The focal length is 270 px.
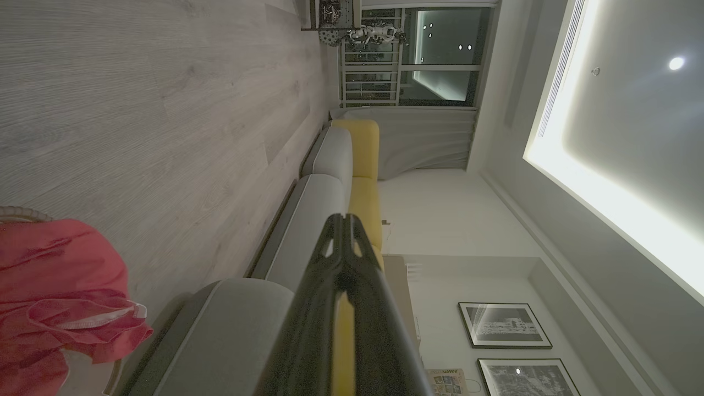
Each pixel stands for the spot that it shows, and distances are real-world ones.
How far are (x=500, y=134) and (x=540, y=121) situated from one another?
2.746 feet

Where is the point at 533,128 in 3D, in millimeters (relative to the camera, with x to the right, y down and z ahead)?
(2072, -667, 2980)

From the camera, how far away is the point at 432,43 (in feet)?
11.796

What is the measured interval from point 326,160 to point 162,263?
151.1cm

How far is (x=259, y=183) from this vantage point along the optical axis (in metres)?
1.292

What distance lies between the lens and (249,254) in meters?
1.170

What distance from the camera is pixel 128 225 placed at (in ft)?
1.847

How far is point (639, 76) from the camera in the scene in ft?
6.826

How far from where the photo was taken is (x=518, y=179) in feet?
10.871

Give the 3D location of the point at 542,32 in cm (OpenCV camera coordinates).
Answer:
(228.4, -184.8, 309.0)

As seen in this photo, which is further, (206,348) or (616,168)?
(616,168)

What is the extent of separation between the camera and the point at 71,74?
0.435 m

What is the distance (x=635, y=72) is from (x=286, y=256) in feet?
10.194

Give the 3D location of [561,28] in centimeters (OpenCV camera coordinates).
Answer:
(215.6, -162.0, 262.2)

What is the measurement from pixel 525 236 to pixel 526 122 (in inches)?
57.07

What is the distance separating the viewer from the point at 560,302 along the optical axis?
7.323 feet

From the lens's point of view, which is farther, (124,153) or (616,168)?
(616,168)

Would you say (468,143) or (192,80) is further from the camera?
(468,143)

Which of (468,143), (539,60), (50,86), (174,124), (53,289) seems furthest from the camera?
(468,143)

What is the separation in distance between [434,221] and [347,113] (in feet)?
5.810

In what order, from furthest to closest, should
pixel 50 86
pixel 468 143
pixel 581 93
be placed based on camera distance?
1. pixel 468 143
2. pixel 581 93
3. pixel 50 86

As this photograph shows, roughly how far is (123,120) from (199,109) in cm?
28.1

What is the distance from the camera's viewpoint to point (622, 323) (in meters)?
1.939
